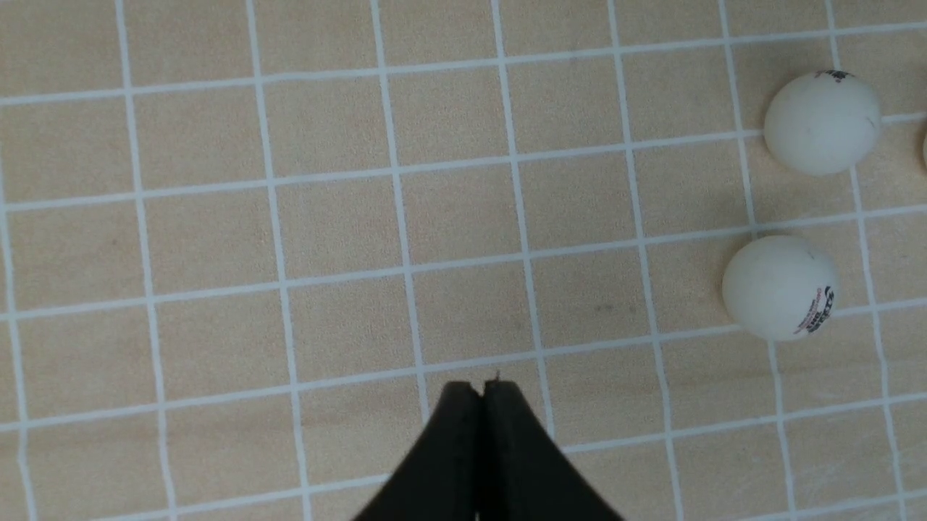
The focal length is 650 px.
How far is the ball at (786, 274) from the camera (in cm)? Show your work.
True size ≈ 3.9 cm
Edges: (756, 335), (804, 239)
Size in the image = √((804 - 756)² + (335 - 239)²) = 107 px
Distance from the camera = focal length × true size / size in the image = 650 × 3.9 / 107 = 23.7 cm
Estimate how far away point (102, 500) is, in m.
0.237
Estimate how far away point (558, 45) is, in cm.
26.5
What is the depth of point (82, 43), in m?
0.245
